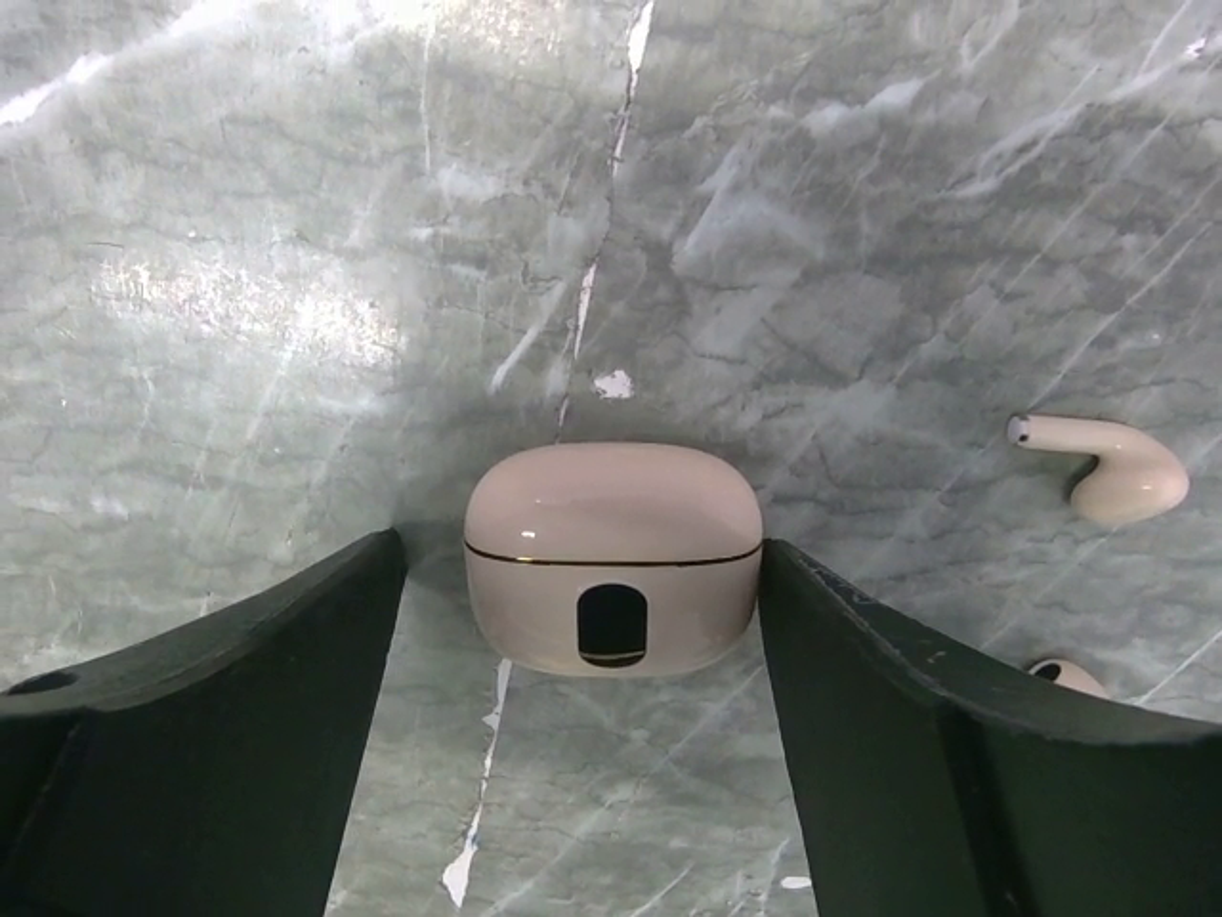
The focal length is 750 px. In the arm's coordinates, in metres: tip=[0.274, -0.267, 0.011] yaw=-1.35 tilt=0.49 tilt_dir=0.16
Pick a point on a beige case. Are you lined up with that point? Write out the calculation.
Beige case: at (613, 553)
Going straight down, the gripper lands at: (578, 552)
Offset right in the picture ≈ 0.007 m
Offset up in the picture ≈ 0.013 m
Picture right, in the arm's axes = (cos(yaw), sin(yaw)) = (cos(-1.35), sin(-1.35)) = (0.219, -0.976)
Picture up, in the arm's axes = (-sin(yaw), cos(yaw)) = (0.976, 0.219)
Move = offset right · picture right + offset up · picture up = 0.007 · (0.219, -0.976) + 0.013 · (0.976, 0.219) = (0.014, -0.004) m
Goal = tip + move = (0.274, -0.267) + (0.014, -0.004) = (0.288, -0.271) m
Length of the move = √(0.014² + (-0.004)²) = 0.015 m
Lined up (within 0.02 m)? 0.015 < 0.02, so yes
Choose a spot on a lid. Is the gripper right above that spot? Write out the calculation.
Lid: at (596, 505)
Going straight down, the gripper lands at: (578, 552)
Offset right in the picture ≈ 0.004 m
Offset up in the picture ≈ 0.020 m
Picture right, in the arm's axes = (cos(yaw), sin(yaw)) = (cos(-1.35), sin(-1.35)) = (0.219, -0.976)
Picture up, in the arm's axes = (-sin(yaw), cos(yaw)) = (0.976, 0.219)
Move = offset right · picture right + offset up · picture up = 0.004 · (0.219, -0.976) + 0.020 · (0.976, 0.219) = (0.020, 0.000) m
Goal = tip + move = (0.274, -0.267) + (0.020, 0.000) = (0.294, -0.267) m
Length of the move = √(0.020² + 0.000²) = 0.02000 m
Lined up (within 0.02 m)? 0.02000 ≥ 0.02, so no
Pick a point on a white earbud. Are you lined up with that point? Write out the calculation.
White earbud: at (1138, 482)
Going straight down, the gripper lands at: (578, 552)
Offset right in the picture ≈ 0.101 m
Offset up in the picture ≈ 0.020 m
Picture right, in the arm's axes = (cos(yaw), sin(yaw)) = (cos(-1.35), sin(-1.35)) = (0.219, -0.976)
Picture up, in the arm's axes = (-sin(yaw), cos(yaw)) = (0.976, 0.219)
Move = offset right · picture right + offset up · picture up = 0.101 · (0.219, -0.976) + 0.020 · (0.976, 0.219) = (0.042, -0.094) m
Goal = tip + move = (0.274, -0.267) + (0.042, -0.094) = (0.316, -0.361) m
Length of the move = √(0.042² + (-0.094)²) = 0.103 m
Lined up (within 0.02 m)? 0.103 ≥ 0.02, so no
